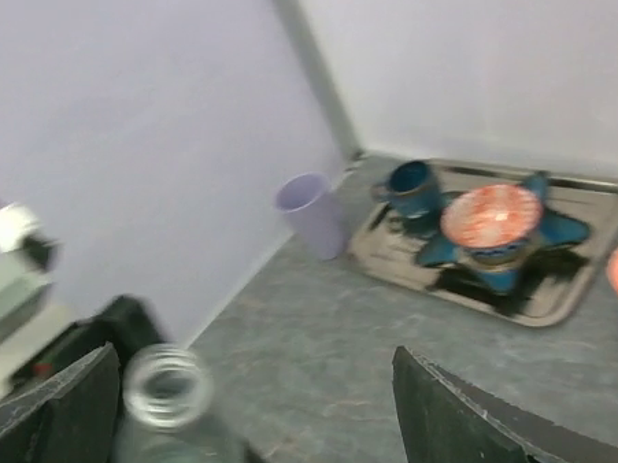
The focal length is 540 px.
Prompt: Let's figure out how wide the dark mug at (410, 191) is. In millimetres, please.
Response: 93

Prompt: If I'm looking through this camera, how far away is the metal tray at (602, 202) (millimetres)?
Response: 703

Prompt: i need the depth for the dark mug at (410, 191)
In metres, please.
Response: 0.808

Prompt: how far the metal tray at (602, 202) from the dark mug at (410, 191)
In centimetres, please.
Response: 25.2

